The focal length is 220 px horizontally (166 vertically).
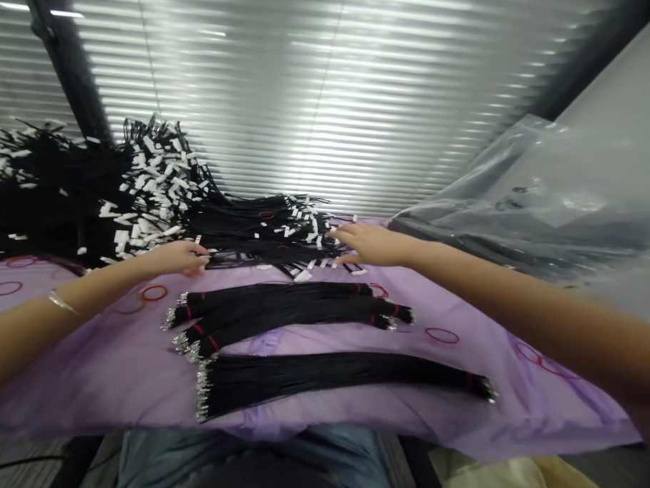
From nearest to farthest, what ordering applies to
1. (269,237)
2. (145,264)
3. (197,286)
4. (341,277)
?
(145,264), (197,286), (341,277), (269,237)

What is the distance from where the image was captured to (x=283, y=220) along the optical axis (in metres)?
0.528

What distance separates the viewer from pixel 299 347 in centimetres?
28.3

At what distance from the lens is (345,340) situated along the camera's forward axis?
31.6 centimetres

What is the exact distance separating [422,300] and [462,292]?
6.04 inches

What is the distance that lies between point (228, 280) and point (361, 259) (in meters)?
0.223

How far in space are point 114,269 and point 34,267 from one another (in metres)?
0.267

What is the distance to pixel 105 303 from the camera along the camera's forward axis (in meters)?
0.185

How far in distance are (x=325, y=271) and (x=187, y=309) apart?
0.264 metres

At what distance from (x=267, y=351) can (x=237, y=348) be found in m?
0.036

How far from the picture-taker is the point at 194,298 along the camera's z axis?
0.283 metres

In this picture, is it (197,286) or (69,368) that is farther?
(197,286)

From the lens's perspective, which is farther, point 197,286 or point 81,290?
point 197,286

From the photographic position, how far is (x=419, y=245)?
316 mm

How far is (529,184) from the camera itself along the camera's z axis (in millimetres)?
503

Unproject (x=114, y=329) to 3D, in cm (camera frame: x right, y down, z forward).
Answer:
(-25.9, 14.5, 21.9)

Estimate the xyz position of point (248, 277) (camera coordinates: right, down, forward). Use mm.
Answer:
(-134, 80, 381)

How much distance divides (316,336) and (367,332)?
0.076 metres

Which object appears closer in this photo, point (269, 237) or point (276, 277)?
point (276, 277)

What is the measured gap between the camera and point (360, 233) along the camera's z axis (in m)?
0.379

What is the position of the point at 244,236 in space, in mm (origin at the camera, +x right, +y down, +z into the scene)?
(-175, -22, 467)

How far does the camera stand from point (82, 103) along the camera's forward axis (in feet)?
1.247

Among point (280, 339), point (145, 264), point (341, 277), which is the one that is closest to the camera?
point (145, 264)
